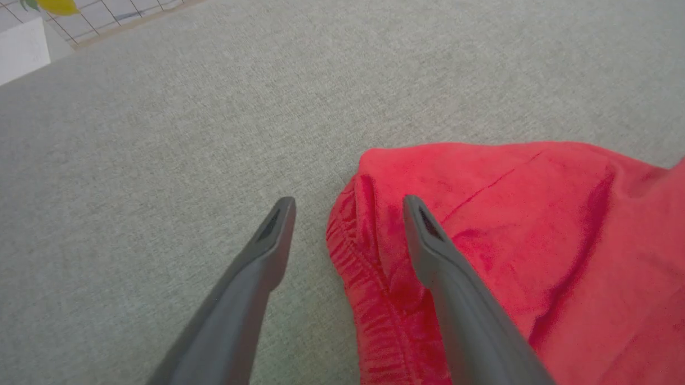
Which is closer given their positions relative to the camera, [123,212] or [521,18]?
[123,212]

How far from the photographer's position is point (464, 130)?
0.579 ft

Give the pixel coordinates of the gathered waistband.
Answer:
(368,307)

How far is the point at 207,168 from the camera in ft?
0.486

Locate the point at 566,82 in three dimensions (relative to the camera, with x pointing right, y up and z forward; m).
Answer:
(0.169, 0.083, 0.203)

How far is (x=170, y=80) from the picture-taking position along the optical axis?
16.7cm

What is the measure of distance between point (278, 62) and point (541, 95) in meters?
0.186

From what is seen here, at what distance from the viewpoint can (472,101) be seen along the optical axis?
0.186 m

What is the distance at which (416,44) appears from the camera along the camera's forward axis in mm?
199

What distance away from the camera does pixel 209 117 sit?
160 millimetres

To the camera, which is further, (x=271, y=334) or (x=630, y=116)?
(x=630, y=116)

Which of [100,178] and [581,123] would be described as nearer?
[100,178]

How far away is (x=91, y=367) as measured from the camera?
106mm

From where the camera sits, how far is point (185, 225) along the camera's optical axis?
13.4 centimetres

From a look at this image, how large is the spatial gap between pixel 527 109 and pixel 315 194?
158 mm

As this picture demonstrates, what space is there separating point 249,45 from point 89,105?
103mm

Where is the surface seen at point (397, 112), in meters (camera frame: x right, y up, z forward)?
(0.035, 0.051, 0.176)

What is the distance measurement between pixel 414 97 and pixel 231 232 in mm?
139
